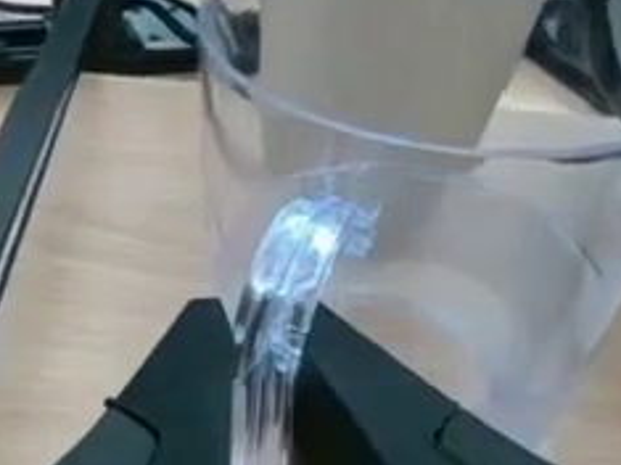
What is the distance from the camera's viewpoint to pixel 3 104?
0.549 meters

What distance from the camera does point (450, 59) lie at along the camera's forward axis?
18.3 cm

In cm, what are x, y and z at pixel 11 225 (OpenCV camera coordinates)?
(-5.7, -0.1, 15.6)

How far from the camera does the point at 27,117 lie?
0.187 m

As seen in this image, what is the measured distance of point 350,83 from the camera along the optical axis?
7.23 inches

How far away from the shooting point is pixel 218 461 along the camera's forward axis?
66 mm

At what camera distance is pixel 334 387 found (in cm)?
8.1

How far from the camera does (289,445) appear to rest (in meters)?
0.094

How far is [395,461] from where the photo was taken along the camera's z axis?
0.067 meters

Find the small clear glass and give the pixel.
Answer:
(455, 212)
